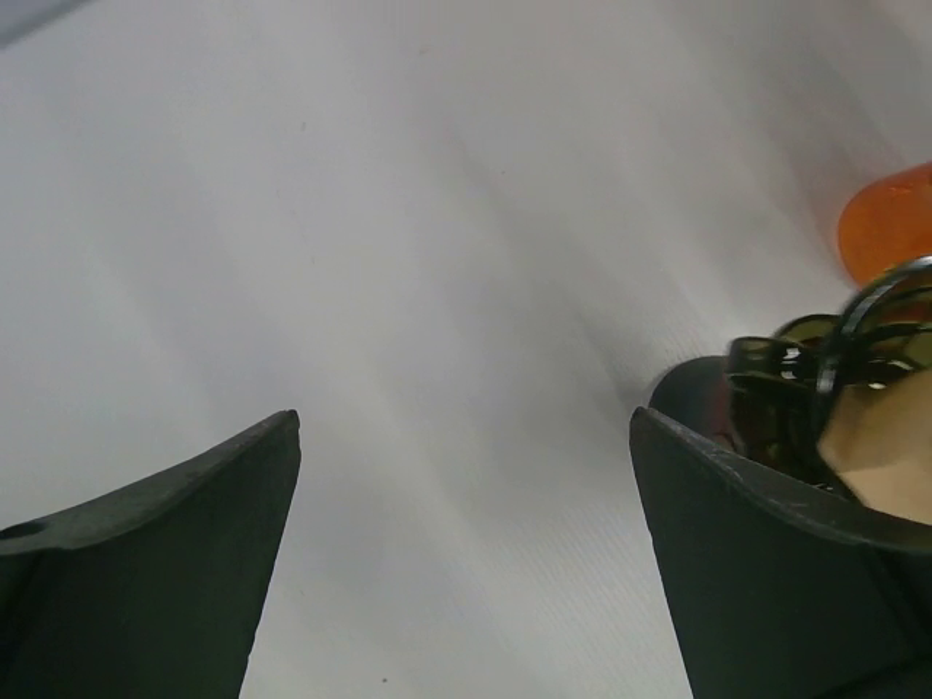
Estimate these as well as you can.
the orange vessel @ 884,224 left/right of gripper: right
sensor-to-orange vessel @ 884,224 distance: 36.6 cm
